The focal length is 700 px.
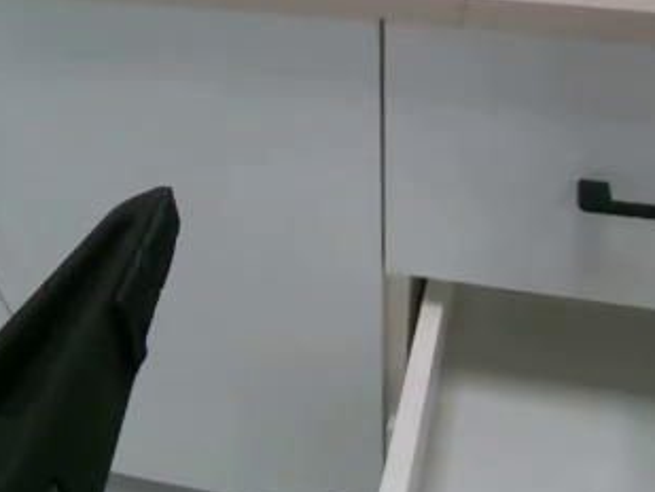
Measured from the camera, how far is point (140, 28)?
459 mm

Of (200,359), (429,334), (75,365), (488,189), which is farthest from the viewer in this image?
(200,359)

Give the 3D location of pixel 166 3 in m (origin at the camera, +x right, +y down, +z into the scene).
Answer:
(-0.096, -0.145, 0.427)

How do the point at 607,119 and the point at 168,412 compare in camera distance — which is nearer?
the point at 607,119

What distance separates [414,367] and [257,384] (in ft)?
0.69

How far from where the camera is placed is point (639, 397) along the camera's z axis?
641 mm

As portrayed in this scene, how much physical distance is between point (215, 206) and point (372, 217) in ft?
0.41

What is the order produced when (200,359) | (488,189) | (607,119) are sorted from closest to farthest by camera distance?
(607,119) → (488,189) → (200,359)

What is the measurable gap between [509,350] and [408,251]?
0.23m

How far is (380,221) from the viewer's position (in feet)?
1.68

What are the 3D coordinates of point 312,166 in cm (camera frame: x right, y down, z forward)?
(-1.0, -5.6, 49.6)

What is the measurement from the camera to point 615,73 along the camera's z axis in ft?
1.30

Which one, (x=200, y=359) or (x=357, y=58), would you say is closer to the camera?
(x=357, y=58)

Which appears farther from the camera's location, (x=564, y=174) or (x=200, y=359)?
(x=200, y=359)

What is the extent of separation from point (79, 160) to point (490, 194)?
1.026 feet

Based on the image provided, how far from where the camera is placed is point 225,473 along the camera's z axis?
808 mm

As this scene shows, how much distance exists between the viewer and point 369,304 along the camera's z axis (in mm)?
571

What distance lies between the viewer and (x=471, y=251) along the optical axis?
1.673ft

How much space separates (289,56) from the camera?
444mm

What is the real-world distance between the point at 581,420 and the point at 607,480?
0.06m

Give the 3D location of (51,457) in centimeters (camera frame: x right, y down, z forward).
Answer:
(-3.2, 2.5, 8.3)

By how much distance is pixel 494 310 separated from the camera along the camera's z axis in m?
0.72

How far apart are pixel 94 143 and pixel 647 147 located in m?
0.39
